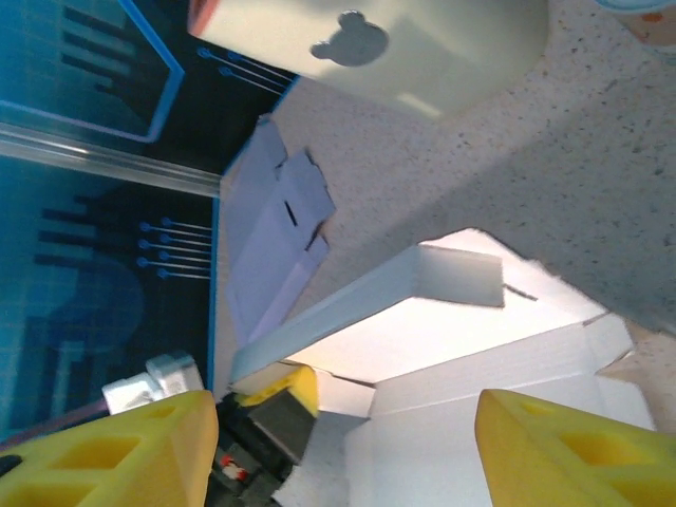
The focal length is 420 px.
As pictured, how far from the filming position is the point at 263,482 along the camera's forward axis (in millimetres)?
263

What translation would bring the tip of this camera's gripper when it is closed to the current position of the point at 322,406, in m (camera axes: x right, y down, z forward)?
(-0.016, 0.090, 0.252)

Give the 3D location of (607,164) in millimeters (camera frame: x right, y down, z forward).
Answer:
(152, -53, 232)

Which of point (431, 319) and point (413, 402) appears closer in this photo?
point (431, 319)

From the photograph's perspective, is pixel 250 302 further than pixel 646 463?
Yes

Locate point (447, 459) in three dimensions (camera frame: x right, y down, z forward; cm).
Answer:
(7.8, 14.6, 29.7)

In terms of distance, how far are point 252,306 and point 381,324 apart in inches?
15.69

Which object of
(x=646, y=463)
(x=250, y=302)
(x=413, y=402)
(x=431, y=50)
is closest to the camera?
(x=646, y=463)

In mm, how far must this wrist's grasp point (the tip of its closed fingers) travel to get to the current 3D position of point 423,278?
85

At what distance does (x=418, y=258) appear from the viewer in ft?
0.56

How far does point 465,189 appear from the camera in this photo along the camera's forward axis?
0.32 metres

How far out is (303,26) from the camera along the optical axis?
23.2 centimetres

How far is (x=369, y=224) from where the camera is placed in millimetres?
414

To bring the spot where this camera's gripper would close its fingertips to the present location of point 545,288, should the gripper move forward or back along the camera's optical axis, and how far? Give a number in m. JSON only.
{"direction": "forward", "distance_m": 0.104}

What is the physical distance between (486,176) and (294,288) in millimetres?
292

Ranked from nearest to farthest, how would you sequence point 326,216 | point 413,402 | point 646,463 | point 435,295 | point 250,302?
1. point 646,463
2. point 435,295
3. point 413,402
4. point 326,216
5. point 250,302

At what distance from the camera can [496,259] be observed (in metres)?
0.17

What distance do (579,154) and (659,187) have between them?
0.05m

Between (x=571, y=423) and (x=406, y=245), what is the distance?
0.968 ft

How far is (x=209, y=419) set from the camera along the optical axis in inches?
3.55

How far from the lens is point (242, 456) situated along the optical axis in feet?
0.85

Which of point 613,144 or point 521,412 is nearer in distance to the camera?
point 521,412

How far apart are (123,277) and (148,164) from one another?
23.8 cm

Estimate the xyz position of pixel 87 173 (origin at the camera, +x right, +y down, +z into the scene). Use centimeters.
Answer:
(-48.8, -16.3, 79.2)

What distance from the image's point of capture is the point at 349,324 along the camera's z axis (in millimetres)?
204

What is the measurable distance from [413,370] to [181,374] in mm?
176

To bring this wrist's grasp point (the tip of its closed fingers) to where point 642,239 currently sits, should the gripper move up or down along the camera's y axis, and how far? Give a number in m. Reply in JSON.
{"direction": "up", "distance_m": 0.044}
